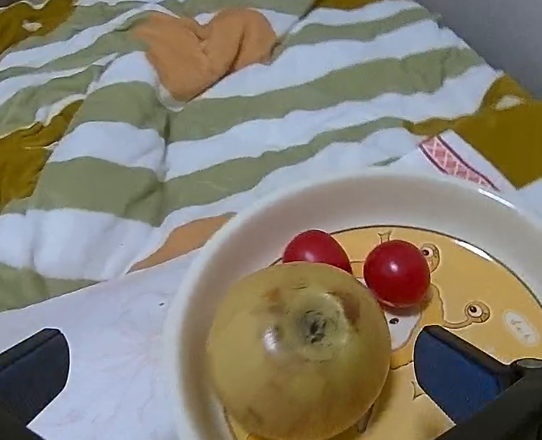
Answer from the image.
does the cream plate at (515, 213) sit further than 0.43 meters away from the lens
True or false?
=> false
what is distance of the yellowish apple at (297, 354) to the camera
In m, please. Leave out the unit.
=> 0.179
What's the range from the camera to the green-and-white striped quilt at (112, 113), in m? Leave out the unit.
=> 0.629
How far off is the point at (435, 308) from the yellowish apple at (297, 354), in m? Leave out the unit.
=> 0.102
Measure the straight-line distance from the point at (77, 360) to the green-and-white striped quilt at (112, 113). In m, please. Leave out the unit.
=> 0.443
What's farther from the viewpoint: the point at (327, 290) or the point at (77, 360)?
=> point at (77, 360)
